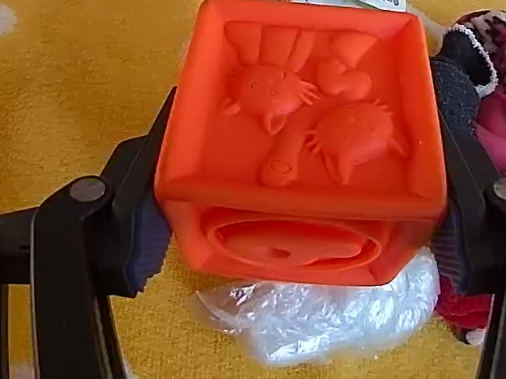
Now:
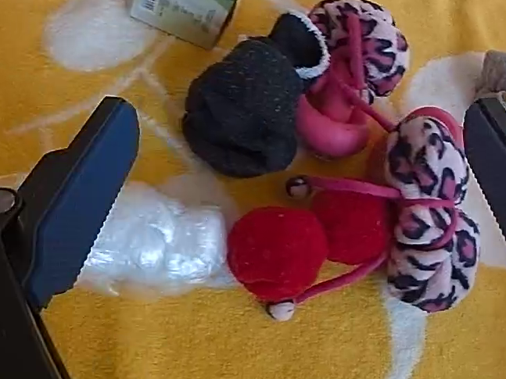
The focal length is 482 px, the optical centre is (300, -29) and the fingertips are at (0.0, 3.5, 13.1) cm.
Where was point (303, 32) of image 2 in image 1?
[469, 49]
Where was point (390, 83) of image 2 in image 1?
out of view
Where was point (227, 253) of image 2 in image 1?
[440, 293]
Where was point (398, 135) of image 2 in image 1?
out of view
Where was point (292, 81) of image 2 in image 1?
[475, 100]
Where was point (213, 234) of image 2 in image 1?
[434, 271]
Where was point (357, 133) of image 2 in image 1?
out of view
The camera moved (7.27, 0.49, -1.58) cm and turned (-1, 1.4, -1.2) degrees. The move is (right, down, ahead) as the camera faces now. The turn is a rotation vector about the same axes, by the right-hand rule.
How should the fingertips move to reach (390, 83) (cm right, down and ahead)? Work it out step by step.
Same point in image 1: out of view, so can't triangulate
Depth by eye ≈ 24.0 cm
Right of the camera ≈ 4.6 cm
Down from the camera ≈ 5.7 cm
From the fingertips = (right, down, depth) - fingertips = (4.6, 5.7, 24.0) - (0.0, 3.5, 13.1) = (4.6, 2.2, 10.9) cm
Between the fingers? no
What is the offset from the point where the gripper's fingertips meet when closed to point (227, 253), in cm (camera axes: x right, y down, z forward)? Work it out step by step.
Same point in image 1: (440, 293)
Lens distortion: too large to triangulate
Depth by eye ≈ 16.2 cm
Right of the camera ≈ -2.8 cm
Down from the camera ≈ 10.9 cm
From the fingertips = (right, down, depth) - fingertips = (-2.8, 10.9, 16.2) - (0.0, 3.5, 13.1) = (-2.8, 7.4, 3.1) cm
Between the fingers? no
